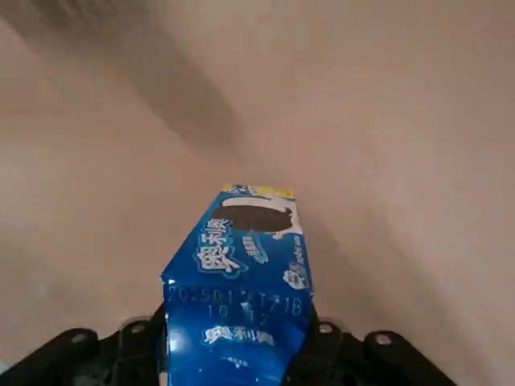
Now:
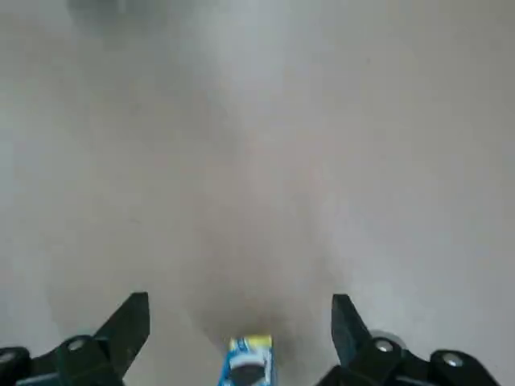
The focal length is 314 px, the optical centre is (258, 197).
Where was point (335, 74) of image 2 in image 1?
[317, 20]
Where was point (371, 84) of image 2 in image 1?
[360, 20]
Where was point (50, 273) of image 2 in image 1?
[115, 283]
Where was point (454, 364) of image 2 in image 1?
on the gripper
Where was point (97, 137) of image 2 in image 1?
[105, 160]
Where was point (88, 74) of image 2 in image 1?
[71, 101]
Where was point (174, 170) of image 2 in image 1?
[185, 169]
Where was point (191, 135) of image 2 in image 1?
[189, 132]
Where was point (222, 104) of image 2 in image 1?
[208, 91]
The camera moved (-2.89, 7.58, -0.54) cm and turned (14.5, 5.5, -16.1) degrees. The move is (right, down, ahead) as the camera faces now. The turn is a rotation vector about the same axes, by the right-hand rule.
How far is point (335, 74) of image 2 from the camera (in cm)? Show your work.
Same point in image 1: (317, 20)
Lens distortion: small
With the camera's turn undone = (317, 20) rotated by (-14.5, -5.5, 16.1) degrees = (314, 131)
Shift in y = 131 - 74 = 57 px
Pixels from centre = 131 - 197 = -66 px
Depth = (focal length * move down - pixels from centre * move ahead) / shift = (314 * 7.58 - (-66) * (-0.54)) / 57 = (2380.12 - 35.64) / 57 = 2344.48 / 57 = 41.1 cm
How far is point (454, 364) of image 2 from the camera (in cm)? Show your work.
Same point in image 1: it moves with the camera, so can't triangulate
Depth ~ 8.7 cm
